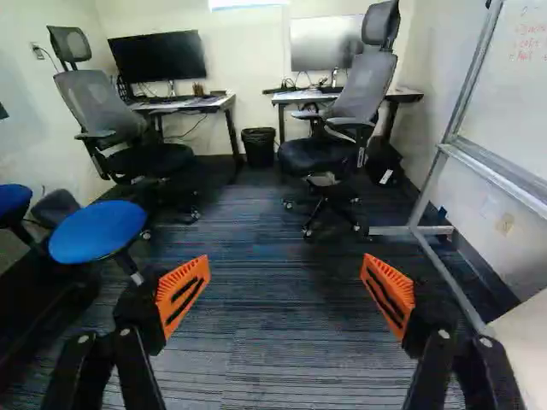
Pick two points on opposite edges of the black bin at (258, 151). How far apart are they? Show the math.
Real span ≈ 42.3 cm
Endpoints: (258, 128), (258, 167)
Span in the image = 167 - 128 = 39 px
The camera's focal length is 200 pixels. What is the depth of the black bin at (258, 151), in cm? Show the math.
Distance from the camera = focal length · real span / span in the image = 200 · 42.3 / 39 = 216.9 cm
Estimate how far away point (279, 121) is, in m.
2.225
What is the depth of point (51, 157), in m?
1.461
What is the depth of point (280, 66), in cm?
194.1
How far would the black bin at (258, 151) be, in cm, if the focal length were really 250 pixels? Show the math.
Distance from the camera = focal length · real span / span in the image = 250 · 42.3 / 39 = 271.2 cm
